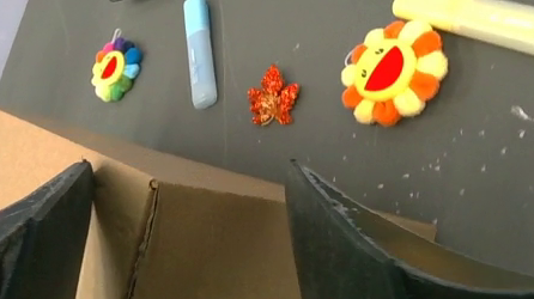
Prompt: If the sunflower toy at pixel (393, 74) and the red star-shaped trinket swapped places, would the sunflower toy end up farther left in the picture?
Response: yes

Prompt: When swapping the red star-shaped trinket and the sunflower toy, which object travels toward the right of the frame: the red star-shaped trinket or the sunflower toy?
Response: the red star-shaped trinket

